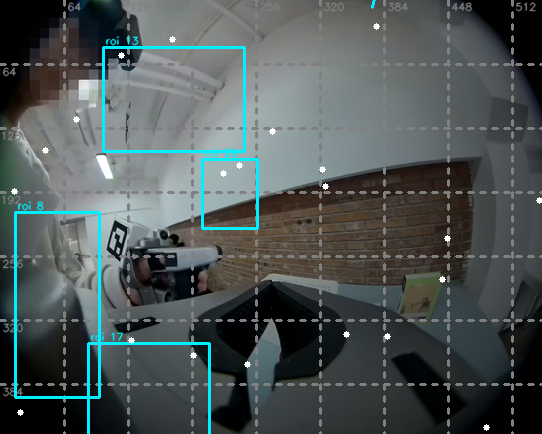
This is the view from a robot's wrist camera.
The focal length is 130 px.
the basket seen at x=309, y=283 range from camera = 0.543 meters
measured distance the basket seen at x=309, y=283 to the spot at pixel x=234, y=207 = 1.009 meters
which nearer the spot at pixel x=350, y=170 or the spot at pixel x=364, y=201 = the spot at pixel x=350, y=170
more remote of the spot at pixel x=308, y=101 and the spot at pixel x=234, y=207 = the spot at pixel x=234, y=207
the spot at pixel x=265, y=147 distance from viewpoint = 0.789 meters
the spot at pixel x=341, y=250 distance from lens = 0.732 meters
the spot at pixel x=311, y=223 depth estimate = 0.833 meters
